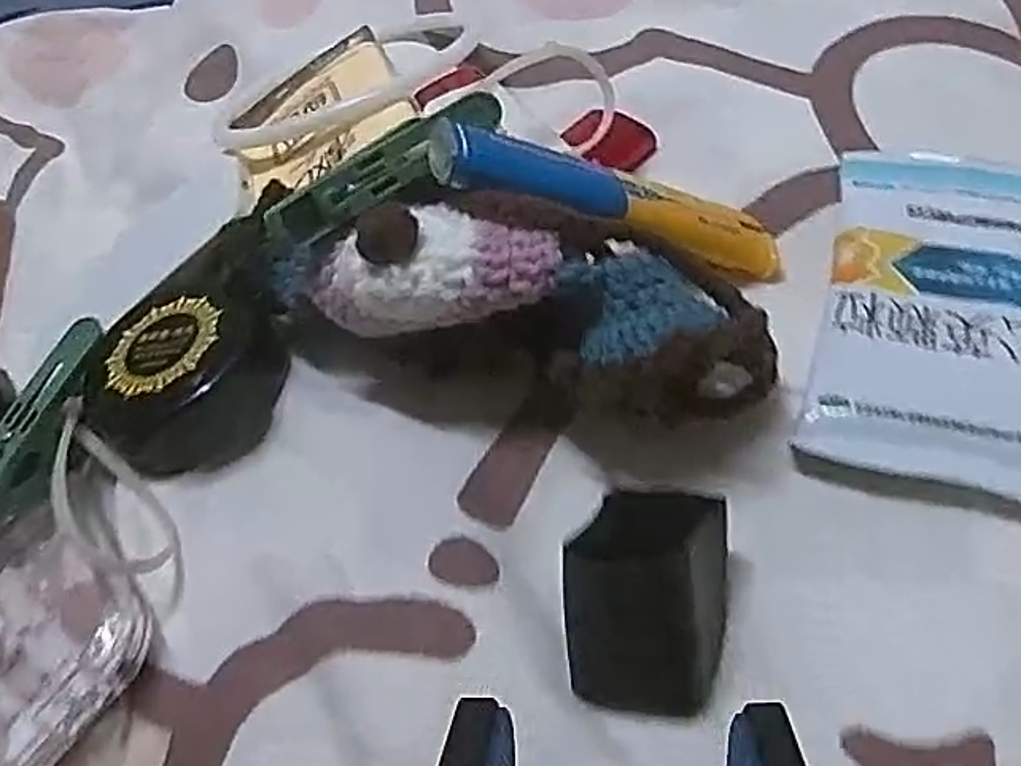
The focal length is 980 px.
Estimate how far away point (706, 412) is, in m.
0.177
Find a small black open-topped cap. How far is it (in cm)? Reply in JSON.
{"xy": [644, 576], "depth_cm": 13.6}
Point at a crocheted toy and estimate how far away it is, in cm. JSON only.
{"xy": [476, 280], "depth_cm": 17.0}
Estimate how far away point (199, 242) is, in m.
0.232
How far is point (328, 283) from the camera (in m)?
0.186
